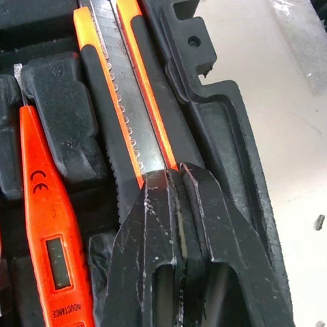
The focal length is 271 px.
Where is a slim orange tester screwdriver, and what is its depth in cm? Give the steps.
Location: (48, 231)
Opposite edges: (25, 223), (74, 213)
Apparent size = sqrt((74 - 25)^2 + (223 - 213)^2) = 50 px
Real size: about 1.6 cm
Depth = focal length * real size / apparent size = 271 * 1.6 / 50 = 8.7 cm
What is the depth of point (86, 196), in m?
0.10
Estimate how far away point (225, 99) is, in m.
0.10
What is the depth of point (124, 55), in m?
0.10
